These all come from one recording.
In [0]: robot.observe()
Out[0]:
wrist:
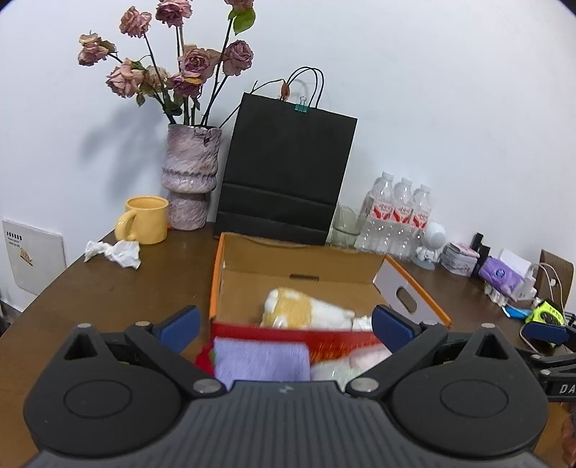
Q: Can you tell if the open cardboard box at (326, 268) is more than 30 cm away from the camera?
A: yes
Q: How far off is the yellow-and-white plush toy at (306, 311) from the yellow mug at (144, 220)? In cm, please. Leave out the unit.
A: 36.0
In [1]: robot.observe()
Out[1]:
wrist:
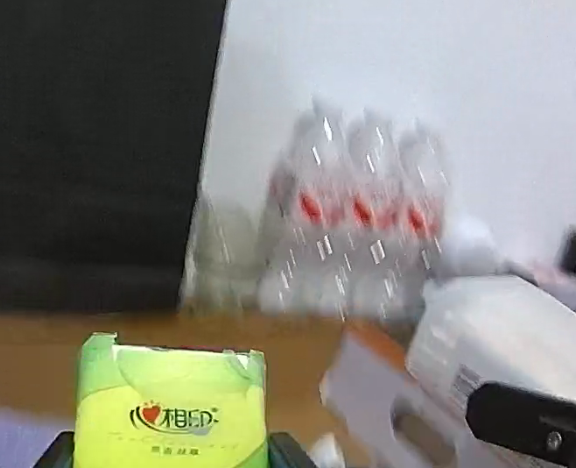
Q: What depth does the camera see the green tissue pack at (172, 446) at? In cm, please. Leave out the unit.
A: 13.0
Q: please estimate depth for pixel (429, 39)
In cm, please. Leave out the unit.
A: 70.4
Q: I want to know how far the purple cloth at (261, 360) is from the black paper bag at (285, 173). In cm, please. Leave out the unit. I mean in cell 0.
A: 41.4
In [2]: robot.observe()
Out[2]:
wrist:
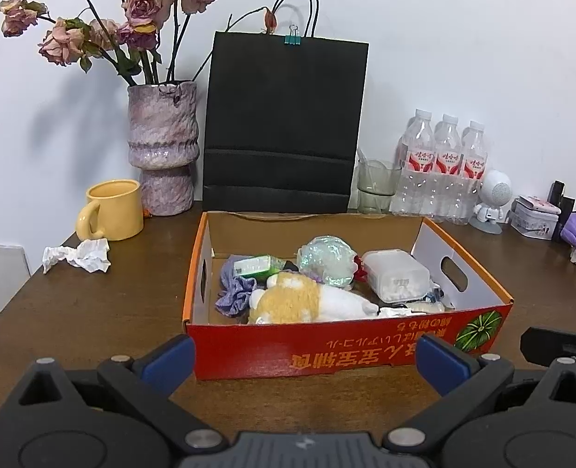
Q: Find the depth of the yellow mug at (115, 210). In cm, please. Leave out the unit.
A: 50.0
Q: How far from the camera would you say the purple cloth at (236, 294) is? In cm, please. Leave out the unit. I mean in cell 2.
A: 36.0
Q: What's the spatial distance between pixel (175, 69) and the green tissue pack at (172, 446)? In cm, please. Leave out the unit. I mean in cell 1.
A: 40.9
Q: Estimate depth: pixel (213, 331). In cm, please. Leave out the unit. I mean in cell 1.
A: 44.1
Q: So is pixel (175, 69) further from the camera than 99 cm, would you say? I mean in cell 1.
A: no
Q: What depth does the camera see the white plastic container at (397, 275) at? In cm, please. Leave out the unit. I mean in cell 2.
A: 38.6
